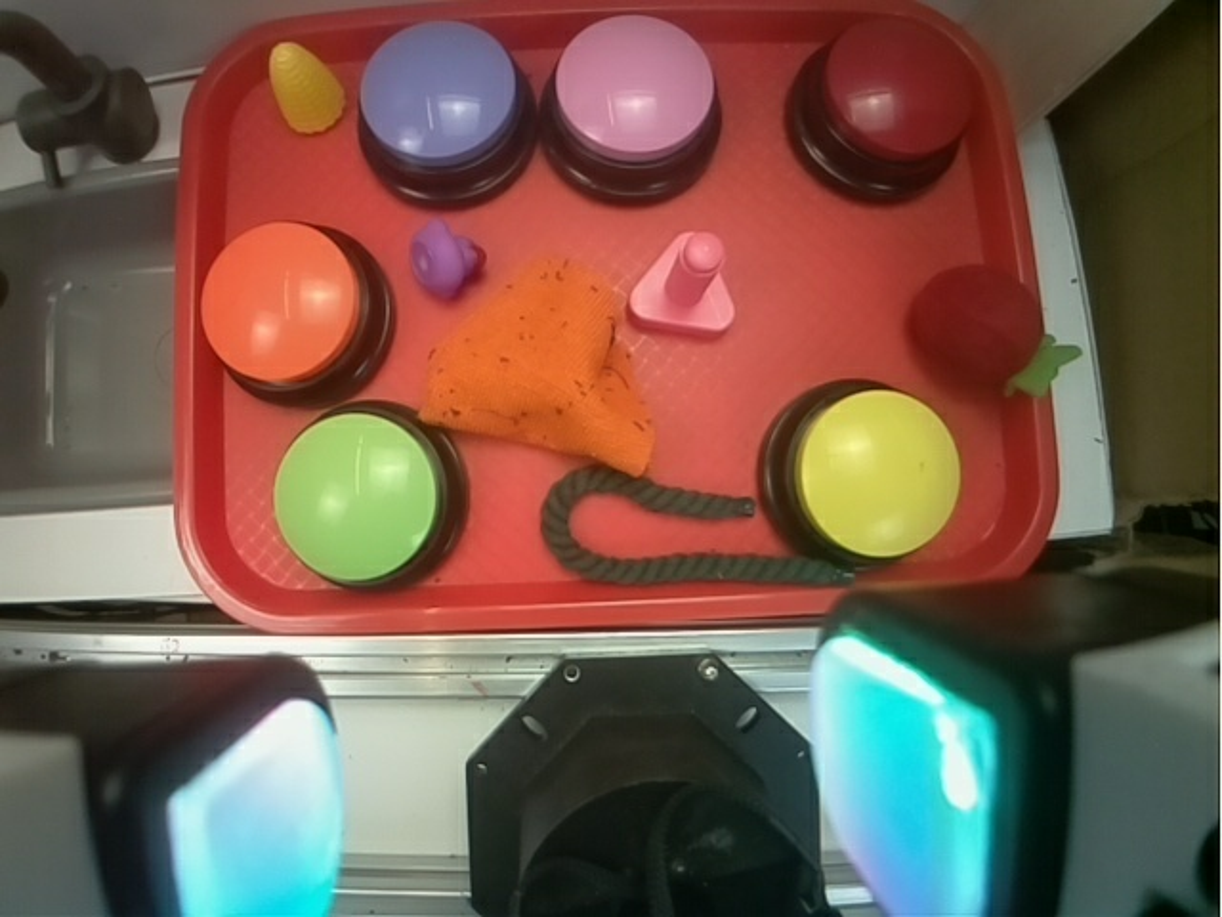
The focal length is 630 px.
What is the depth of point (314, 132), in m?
0.311
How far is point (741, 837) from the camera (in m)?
0.187
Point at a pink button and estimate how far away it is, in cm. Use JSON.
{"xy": [634, 98], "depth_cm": 27.5}
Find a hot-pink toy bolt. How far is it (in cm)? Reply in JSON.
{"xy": [686, 287], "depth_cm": 26.8}
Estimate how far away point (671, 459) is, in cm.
29.6
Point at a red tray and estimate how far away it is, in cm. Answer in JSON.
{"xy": [755, 392], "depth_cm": 30.0}
